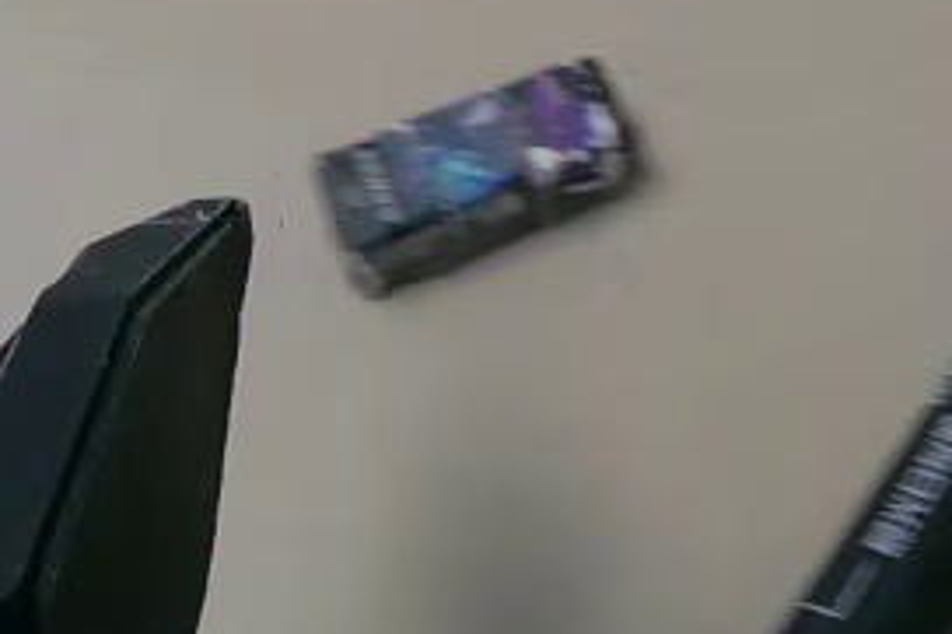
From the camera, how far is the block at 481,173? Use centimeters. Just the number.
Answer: 18.4
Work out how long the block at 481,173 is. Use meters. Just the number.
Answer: 0.043
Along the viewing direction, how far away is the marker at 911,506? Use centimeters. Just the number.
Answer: 15.9
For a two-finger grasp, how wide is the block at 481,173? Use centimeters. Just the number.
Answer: 2.1
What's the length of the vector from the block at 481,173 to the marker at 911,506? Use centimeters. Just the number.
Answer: 6.8
